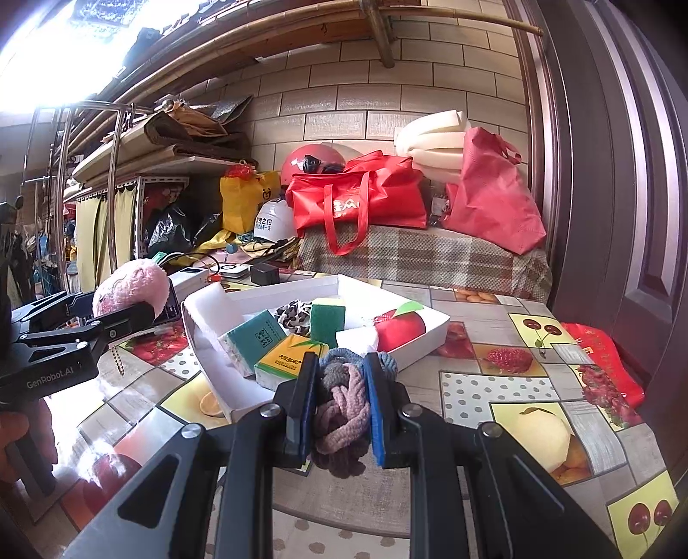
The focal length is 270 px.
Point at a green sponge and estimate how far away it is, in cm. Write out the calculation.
Pixel: (327, 318)
Opposite edges: (310, 323), (344, 323)
Size in the image = 344 - 310 = 34 px
Physical size ≈ 4.2 cm
Depth = focal length · physical size / size in the image = 270 · 4.2 / 34 = 33.4 cm
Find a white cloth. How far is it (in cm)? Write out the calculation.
Pixel: (357, 340)
Opposite edges: (338, 344), (378, 339)
Size in the image = √((378 - 338)² + (344 - 339)²) = 40 px
Physical size ≈ 4.4 cm
Depth = focal length · physical size / size in the image = 270 · 4.4 / 40 = 29.7 cm
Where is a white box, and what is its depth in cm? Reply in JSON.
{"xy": [426, 344], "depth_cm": 31.4}
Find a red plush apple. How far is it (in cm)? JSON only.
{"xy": [400, 329], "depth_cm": 29.6}
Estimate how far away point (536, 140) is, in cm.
59.9
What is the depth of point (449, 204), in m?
0.749
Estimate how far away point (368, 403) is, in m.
0.091
